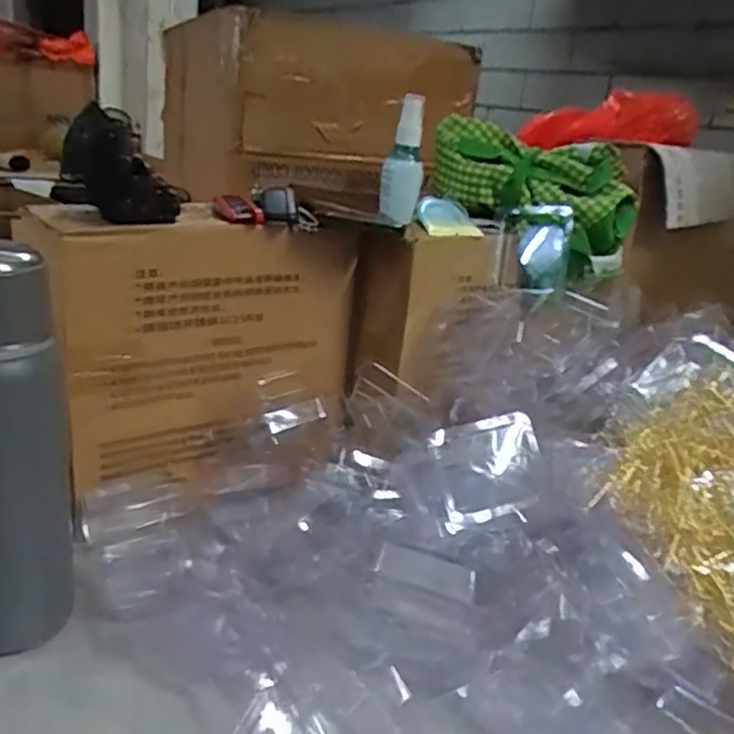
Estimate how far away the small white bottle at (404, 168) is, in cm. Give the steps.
Opposite edges: (420, 95), (391, 224)
Physical span ≈ 13.2 cm
Apparent span = √((420 - 391)² + (224 - 95)²) = 132 px
Focal length ≈ 680 px
Distance = focal length × physical span / apparent span = 680 × 13.2 / 132 = 68.0 cm
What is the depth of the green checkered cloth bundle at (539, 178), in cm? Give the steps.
Opposite edges: (430, 178), (636, 219)
Physical span ≈ 22.0 cm
Apparent span = √((636 - 430)² + (219 - 178)²) = 210 px
Distance = focal length × physical span / apparent span = 680 × 22.0 / 210 = 71.2 cm
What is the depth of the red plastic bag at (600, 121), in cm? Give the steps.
Opposite edges: (523, 124), (700, 121)
Physical span ≈ 20.9 cm
Apparent span = √((700 - 523)² + (124 - 121)²) = 177 px
Distance = focal length × physical span / apparent span = 680 × 20.9 / 177 = 80.3 cm
